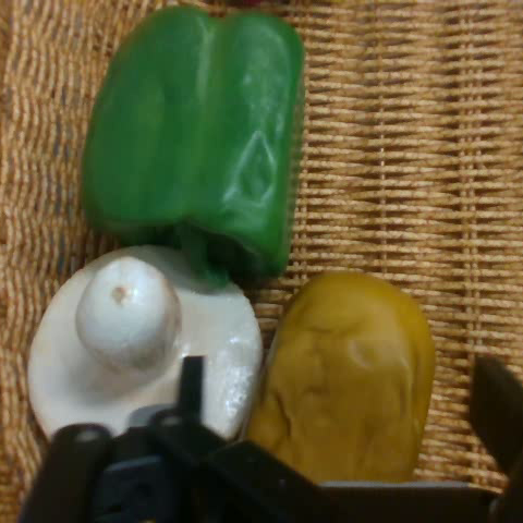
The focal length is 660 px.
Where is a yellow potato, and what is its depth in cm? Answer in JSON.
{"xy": [347, 369], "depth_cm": 17.7}
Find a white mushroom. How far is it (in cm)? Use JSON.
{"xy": [144, 343], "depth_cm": 16.9}
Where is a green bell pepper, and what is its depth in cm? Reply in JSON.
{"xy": [199, 131], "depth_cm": 19.1}
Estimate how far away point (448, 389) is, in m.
0.221
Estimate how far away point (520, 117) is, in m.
0.232
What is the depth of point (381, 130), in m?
0.239
